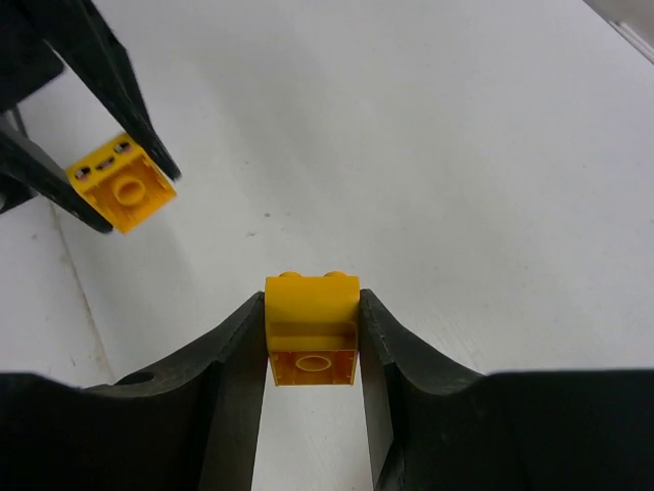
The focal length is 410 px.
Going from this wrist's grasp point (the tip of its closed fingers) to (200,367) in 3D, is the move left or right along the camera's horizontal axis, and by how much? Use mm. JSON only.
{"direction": "left", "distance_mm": 20}

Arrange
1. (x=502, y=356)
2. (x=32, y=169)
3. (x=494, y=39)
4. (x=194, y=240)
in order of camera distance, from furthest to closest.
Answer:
1. (x=494, y=39)
2. (x=194, y=240)
3. (x=502, y=356)
4. (x=32, y=169)

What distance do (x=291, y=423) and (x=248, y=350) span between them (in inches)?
11.47

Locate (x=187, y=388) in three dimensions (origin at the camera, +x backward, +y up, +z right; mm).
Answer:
(-66, -23, -23)

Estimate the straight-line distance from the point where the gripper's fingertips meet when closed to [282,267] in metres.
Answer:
0.269

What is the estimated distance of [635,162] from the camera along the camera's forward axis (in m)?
0.435

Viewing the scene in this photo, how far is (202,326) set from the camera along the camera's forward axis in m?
0.398

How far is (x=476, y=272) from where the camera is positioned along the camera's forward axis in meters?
0.402

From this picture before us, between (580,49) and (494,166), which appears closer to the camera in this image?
(494,166)

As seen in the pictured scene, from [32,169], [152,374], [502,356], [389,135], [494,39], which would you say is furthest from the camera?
[494,39]

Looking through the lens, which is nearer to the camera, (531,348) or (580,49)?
(531,348)

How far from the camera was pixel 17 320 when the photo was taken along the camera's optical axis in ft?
1.338

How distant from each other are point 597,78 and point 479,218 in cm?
24.0

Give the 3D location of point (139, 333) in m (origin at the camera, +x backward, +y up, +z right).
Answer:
(-0.399, -0.085, -0.189)

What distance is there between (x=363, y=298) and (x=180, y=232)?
0.347m

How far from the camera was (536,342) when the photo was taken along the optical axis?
377mm

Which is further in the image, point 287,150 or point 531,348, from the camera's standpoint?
point 287,150

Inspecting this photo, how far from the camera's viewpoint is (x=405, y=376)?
0.071 metres

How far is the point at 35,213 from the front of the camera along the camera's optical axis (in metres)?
0.448

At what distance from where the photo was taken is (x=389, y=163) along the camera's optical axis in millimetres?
448

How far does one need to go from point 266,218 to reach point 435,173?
19.1 cm

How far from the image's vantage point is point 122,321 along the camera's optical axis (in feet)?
1.326

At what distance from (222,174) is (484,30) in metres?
0.374

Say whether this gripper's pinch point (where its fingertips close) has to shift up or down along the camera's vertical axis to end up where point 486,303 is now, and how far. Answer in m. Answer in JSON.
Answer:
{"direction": "down", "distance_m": 0.034}

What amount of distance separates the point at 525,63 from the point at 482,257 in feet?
0.847

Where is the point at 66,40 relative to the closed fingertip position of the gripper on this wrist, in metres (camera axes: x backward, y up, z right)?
(-0.002, 0.098, -0.094)

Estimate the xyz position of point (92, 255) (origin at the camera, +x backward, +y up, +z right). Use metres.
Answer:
(-0.430, -0.007, -0.254)
